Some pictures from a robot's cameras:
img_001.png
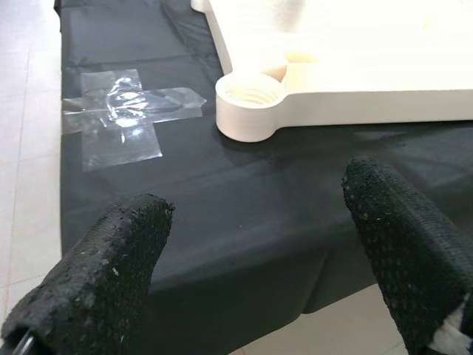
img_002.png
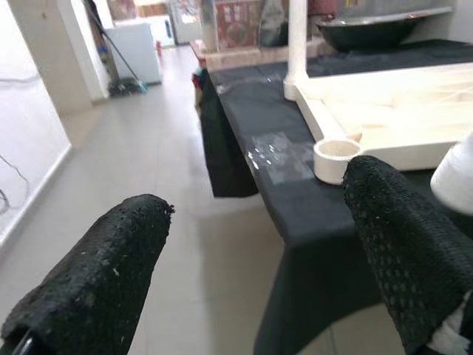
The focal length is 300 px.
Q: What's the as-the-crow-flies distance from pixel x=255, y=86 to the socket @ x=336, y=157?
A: 19.7 inches
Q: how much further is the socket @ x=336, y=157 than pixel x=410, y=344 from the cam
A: 11.9 inches
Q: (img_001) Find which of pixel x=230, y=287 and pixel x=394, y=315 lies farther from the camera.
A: pixel x=230, y=287
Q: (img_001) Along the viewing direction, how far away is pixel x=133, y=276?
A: 2.8 inches
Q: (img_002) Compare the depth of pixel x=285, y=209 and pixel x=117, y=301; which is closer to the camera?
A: pixel x=117, y=301
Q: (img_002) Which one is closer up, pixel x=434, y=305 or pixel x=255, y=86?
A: pixel x=434, y=305
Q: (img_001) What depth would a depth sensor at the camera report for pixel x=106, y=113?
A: 9.4 inches
